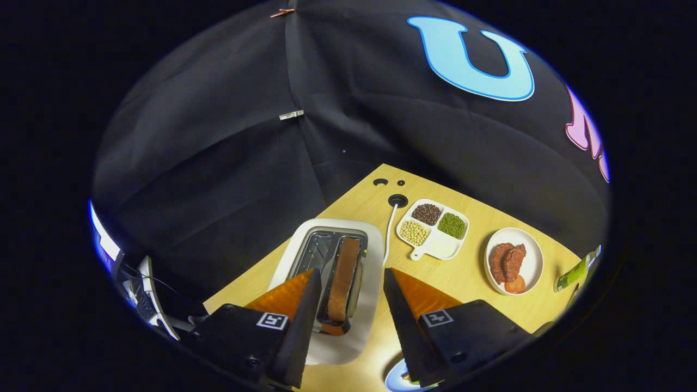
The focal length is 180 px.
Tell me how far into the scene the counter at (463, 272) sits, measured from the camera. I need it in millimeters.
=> Looks like 296 millimeters.
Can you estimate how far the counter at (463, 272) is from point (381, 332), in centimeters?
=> approx 21.4 centimeters
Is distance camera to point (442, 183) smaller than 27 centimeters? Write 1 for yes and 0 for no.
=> 0
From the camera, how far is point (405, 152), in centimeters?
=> Its depth is about 57.5 centimeters.
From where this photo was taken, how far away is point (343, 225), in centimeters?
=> Around 23.5 centimeters.
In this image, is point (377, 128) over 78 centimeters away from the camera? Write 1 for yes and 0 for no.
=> 0
